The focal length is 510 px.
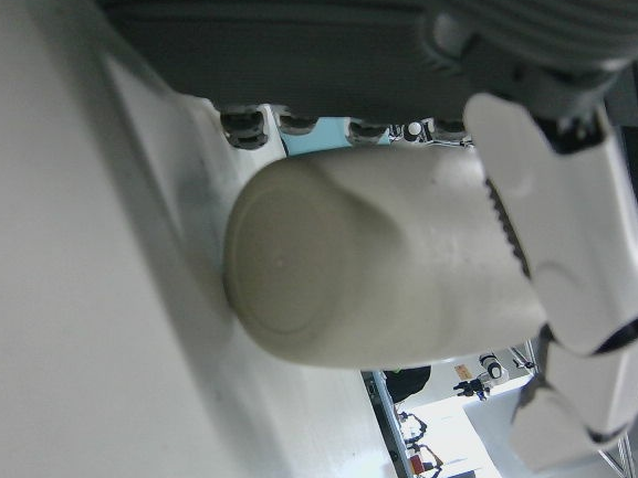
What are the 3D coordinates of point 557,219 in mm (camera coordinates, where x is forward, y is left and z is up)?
(76, -35, 3)

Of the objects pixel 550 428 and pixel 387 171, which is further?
pixel 387 171

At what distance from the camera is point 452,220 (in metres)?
0.114

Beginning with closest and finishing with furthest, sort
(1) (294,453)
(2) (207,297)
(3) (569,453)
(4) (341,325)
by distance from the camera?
(3) (569,453) → (4) (341,325) → (2) (207,297) → (1) (294,453)

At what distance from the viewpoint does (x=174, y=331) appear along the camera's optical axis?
0.343 feet

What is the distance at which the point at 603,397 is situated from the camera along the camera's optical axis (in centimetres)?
8.2

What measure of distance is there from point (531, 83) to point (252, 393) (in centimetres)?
11.1

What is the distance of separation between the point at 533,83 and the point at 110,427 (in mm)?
75

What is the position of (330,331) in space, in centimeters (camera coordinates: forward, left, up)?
(11.5, -0.2, -2.1)

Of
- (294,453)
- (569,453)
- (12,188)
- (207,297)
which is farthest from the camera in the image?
(294,453)

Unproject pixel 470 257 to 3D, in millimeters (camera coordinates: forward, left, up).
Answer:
(113, -33, -4)

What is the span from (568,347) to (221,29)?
0.257ft

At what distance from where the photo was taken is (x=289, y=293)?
4.81 inches

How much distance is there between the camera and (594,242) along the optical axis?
0.240ft

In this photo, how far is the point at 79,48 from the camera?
103mm

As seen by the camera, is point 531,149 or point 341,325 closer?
point 531,149

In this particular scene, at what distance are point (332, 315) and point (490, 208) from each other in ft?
0.145

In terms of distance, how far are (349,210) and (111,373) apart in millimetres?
57

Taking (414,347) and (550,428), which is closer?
(550,428)

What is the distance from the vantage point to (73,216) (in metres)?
0.080

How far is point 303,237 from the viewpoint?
11.7cm

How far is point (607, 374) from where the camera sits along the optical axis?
0.263 feet
